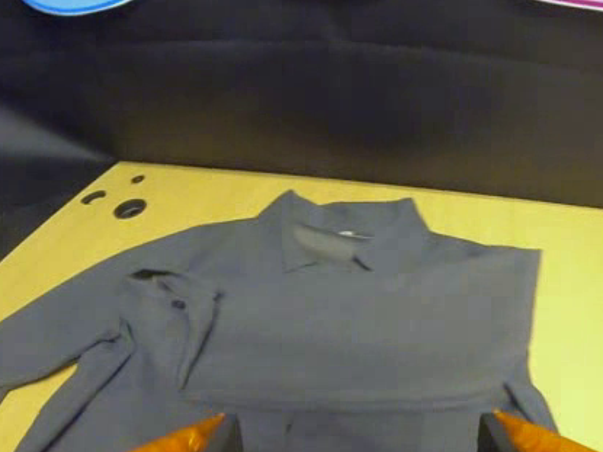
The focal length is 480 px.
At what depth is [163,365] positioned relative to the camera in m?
0.418

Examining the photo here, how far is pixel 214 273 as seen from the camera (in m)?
0.539

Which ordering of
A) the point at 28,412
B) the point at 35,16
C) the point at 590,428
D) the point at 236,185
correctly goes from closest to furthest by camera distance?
the point at 590,428
the point at 28,412
the point at 35,16
the point at 236,185

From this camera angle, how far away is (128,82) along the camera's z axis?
61.8 centimetres

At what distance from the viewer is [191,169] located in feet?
2.602

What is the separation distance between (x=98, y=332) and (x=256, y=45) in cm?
40.7

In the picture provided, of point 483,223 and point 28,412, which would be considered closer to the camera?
point 28,412

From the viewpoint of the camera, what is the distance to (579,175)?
526mm

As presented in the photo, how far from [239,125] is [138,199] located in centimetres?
22.5

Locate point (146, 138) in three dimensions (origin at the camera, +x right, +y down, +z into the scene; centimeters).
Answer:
(-26.3, -16.4, 74.0)

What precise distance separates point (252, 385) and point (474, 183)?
0.420 metres

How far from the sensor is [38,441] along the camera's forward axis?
33.3 centimetres

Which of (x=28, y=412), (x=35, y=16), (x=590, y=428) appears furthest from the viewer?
(x=35, y=16)

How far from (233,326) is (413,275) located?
0.674ft

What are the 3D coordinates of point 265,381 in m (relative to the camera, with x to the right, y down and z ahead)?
(-0.035, 0.158, 0.397)

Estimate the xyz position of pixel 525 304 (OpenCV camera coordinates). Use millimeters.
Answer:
(227, 92, 431)

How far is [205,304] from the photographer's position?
47.4cm

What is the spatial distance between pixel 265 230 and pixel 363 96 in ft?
0.747

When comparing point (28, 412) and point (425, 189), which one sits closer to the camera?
point (28, 412)

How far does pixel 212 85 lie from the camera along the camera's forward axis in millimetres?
589

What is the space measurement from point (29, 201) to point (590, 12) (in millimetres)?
994

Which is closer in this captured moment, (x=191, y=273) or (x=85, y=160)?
(x=191, y=273)

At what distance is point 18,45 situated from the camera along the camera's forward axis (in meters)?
0.544
